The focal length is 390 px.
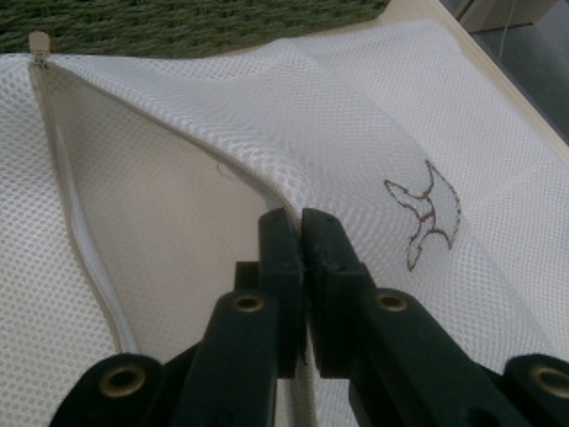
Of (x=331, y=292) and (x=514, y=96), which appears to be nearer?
(x=331, y=292)

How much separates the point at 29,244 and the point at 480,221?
307 mm

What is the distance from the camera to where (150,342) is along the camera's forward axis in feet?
0.66

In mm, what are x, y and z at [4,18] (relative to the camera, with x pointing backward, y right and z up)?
(-199, -152, 106)

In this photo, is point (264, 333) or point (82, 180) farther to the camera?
point (82, 180)

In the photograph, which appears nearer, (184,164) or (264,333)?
(264,333)

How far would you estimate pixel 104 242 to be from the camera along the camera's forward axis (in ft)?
0.70

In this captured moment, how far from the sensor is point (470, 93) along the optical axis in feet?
1.22

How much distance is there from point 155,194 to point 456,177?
23.4cm

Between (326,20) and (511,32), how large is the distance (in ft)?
4.53

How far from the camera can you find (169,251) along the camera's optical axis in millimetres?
225

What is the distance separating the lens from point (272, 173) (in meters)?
0.11

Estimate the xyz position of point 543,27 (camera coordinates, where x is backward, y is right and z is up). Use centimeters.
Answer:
(-147.0, 94.3, 68.0)

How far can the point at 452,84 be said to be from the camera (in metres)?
0.37

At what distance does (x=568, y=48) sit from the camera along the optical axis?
145.3 centimetres

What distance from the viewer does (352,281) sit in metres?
0.08

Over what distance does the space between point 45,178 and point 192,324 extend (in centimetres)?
11.4
